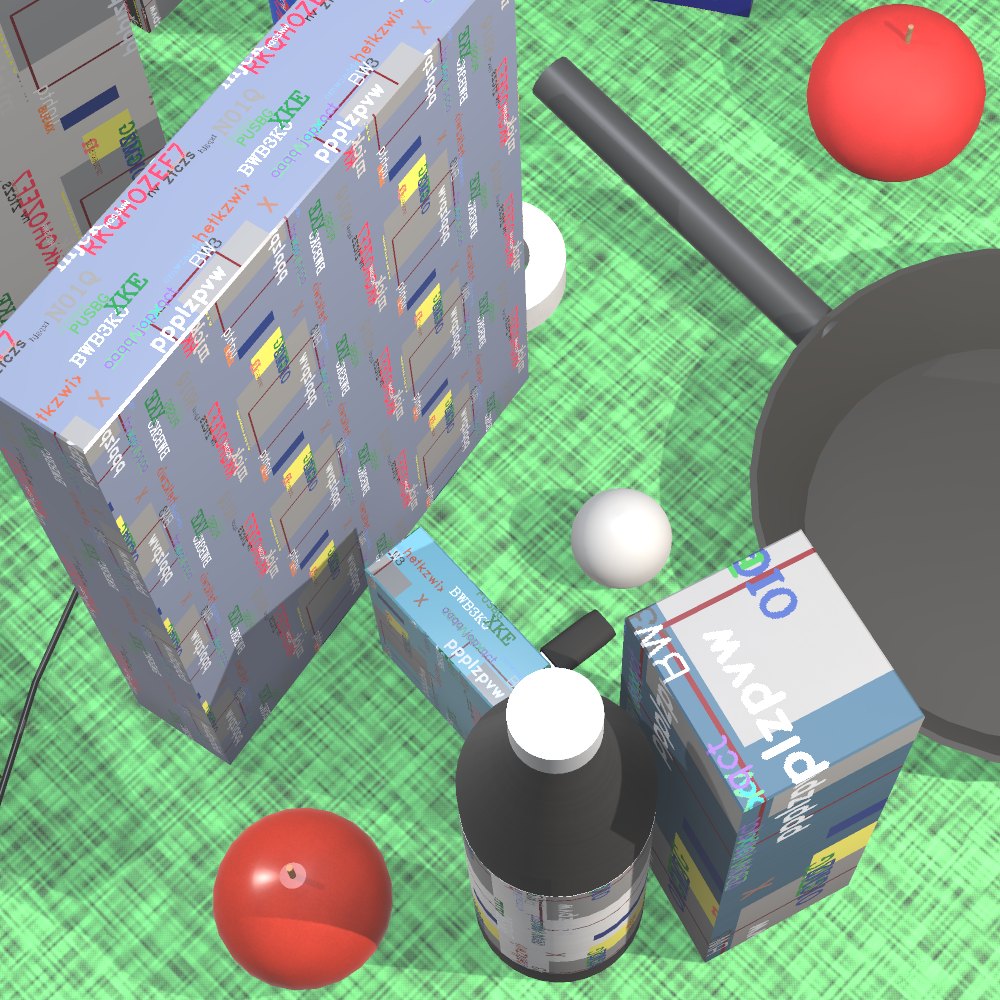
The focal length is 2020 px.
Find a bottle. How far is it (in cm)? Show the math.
Location: (557, 826)
Endpoints: (459, 814), (652, 835)
Size in pixels = √((652 − 459)² + (835 − 814)²) = 194 px
Physical size ≈ 6.5 cm
Distance from the camera = focal length × physical size / size in pixels = 2020 × 6.5 / 194 = 67.7 cm
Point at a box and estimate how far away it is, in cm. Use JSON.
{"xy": [762, 739], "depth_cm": 63.0}
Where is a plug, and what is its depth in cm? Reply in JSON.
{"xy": [578, 641], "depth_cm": 84.8}
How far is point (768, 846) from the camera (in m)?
0.677
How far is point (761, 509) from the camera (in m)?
0.835
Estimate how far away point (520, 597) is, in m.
0.867
